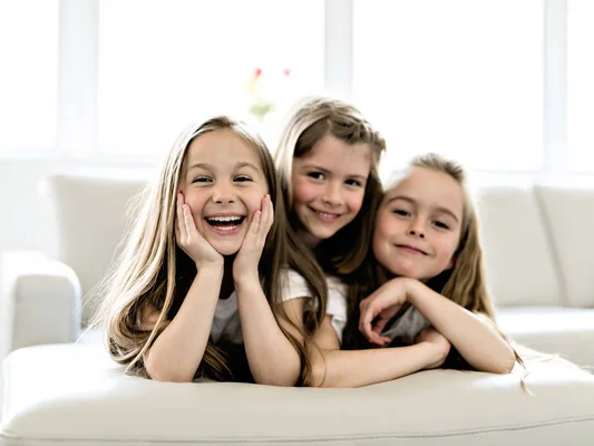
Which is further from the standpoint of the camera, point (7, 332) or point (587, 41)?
point (587, 41)

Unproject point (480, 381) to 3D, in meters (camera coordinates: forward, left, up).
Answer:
(1.47, -0.32, -0.28)

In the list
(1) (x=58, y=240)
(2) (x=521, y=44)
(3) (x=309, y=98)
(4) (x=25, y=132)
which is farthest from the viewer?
(2) (x=521, y=44)

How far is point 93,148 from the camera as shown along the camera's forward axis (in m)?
3.25

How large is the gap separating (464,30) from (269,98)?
1.04m

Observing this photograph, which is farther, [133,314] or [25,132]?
[25,132]

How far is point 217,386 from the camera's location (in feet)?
4.47

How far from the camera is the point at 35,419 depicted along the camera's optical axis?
1198mm

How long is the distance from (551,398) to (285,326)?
480 millimetres

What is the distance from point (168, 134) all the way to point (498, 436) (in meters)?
2.31

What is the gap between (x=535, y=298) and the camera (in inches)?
110

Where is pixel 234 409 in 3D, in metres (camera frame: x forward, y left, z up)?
(1.26, 0.09, -0.28)

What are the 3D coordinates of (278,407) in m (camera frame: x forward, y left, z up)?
(1.28, 0.03, -0.28)

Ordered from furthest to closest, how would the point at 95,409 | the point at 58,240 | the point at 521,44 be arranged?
the point at 521,44
the point at 58,240
the point at 95,409

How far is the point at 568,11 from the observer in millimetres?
3864

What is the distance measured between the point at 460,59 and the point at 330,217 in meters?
2.21

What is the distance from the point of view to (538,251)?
9.42 ft

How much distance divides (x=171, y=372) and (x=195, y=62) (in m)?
2.19

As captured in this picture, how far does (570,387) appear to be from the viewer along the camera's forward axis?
1.48 m

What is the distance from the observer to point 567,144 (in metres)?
3.88

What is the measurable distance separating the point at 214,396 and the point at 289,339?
0.77ft

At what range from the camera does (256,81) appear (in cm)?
329

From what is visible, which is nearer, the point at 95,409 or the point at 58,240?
the point at 95,409
